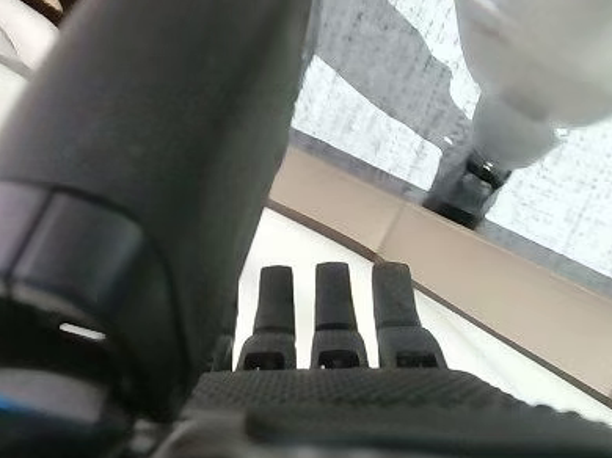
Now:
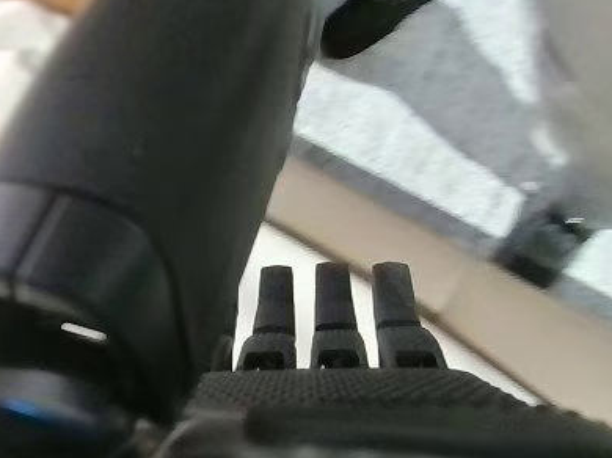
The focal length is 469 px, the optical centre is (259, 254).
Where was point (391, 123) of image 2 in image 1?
[319, 84]
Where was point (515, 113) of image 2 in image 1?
[431, 71]
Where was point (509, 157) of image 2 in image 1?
[428, 114]
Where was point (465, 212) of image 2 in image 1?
[393, 167]
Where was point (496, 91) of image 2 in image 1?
[413, 51]
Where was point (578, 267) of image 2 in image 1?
[495, 211]
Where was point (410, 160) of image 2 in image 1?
[339, 120]
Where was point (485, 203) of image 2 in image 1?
[410, 158]
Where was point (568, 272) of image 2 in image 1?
[487, 216]
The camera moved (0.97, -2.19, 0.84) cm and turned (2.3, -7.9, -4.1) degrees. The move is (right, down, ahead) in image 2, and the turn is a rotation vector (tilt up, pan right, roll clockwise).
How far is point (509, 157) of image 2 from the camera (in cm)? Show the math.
In image 1: (428, 114)
Lens distortion: small
With the camera's turn undone = (428, 114) rotated by (-2.3, 7.9, 4.1) degrees = (513, 141)
Parallax in y = 141 − 157 = -16 px
Pixels from centre = 141 − 254 = -113 px
Depth = (focal length × move down − pixels from centre × move ahead) ÷ parallax = (469 × (-2.19) − (-113) × 0.84) ÷ (-16) = (-1027.11 − (-94.92)) ÷ (-16) = -932.19 ÷ (-16) = 58.3 cm
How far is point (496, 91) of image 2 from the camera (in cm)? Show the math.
In image 1: (413, 51)
Lens distortion: small
With the camera's turn undone = (413, 51) rotated by (-2.3, 7.9, 4.1) degrees = (500, 76)
Parallax in y = 76 − 91 = -15 px
Pixels from centre = 76 − 254 = -178 px
Depth = (focal length × move down − pixels from centre × move ahead) ÷ parallax = (469 × (-2.19) − (-178) × 0.84) ÷ (-15) = (-1027.11 − (-149.52)) ÷ (-15) = -877.59 ÷ (-15) = 58.5 cm
